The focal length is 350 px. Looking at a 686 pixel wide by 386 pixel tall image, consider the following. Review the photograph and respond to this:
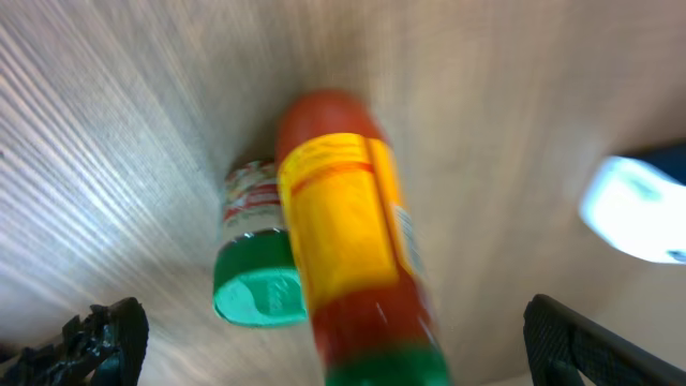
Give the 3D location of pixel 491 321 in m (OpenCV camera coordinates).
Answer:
(0.223, 0.192, 0.522)

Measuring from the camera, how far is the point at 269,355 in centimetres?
45.3

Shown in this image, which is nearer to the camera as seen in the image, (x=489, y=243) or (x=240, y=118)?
(x=240, y=118)

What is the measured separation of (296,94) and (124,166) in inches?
4.52

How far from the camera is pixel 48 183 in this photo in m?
0.21

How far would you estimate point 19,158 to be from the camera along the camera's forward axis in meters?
0.19

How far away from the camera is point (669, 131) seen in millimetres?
285

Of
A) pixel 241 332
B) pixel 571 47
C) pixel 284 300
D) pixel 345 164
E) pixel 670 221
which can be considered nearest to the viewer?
pixel 345 164

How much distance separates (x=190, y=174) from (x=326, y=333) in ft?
0.50

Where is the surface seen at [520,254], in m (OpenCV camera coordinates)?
(0.198, 0.068, 0.388)

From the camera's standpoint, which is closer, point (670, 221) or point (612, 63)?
point (612, 63)

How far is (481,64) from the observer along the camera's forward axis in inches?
8.21

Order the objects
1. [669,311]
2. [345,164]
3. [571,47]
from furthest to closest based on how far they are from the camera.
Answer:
[669,311], [571,47], [345,164]

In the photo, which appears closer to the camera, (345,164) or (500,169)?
(345,164)

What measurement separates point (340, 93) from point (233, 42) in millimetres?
64

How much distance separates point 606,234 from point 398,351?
309 millimetres

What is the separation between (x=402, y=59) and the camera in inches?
7.75

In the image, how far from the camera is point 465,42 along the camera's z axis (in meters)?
0.20

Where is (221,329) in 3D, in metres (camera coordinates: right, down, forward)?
(-0.134, 0.149, 0.379)

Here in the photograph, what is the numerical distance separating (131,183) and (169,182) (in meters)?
0.02

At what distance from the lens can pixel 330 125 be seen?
0.530 ft

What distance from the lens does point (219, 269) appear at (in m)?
0.18

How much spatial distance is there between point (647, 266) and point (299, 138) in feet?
1.81
